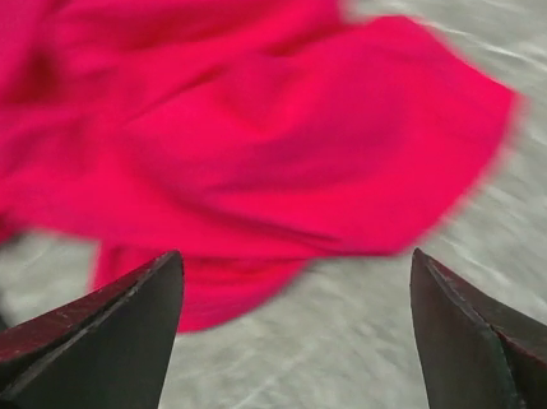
Would the spot at pixel (205, 324) be more than 600 mm from the camera in this shot? Write 1 for yes and 0 for no.
Answer:
0
Compute the depth of the spot at pixel (83, 368) in camera coordinates.
Answer:
88 mm
Farther one, the spot at pixel (27, 181) or the spot at pixel (74, 320)?
Answer:
The spot at pixel (27, 181)
How far is the spot at pixel (288, 156) from me, looking through this camera?
Answer:
313 mm
